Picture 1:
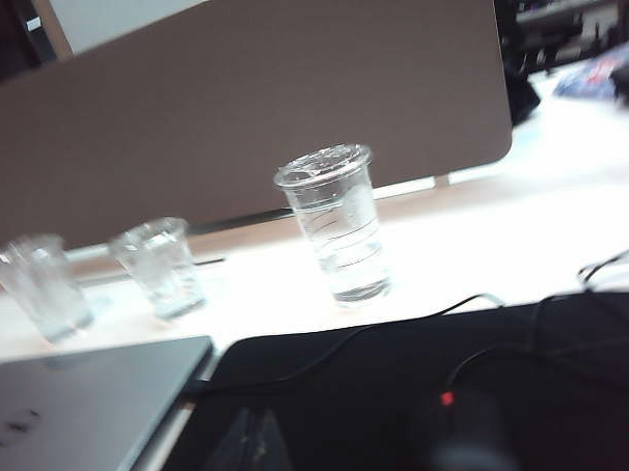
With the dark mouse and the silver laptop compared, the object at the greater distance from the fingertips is the silver laptop.
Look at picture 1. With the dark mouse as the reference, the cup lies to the left in the picture.
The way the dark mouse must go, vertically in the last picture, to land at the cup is up.
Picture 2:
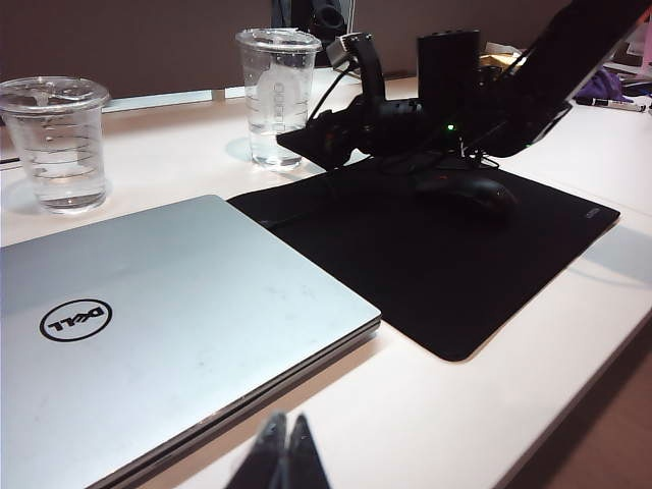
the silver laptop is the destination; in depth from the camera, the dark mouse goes closer
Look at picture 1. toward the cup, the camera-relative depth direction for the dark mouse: farther
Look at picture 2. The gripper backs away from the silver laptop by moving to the right.
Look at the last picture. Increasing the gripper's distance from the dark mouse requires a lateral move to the left.
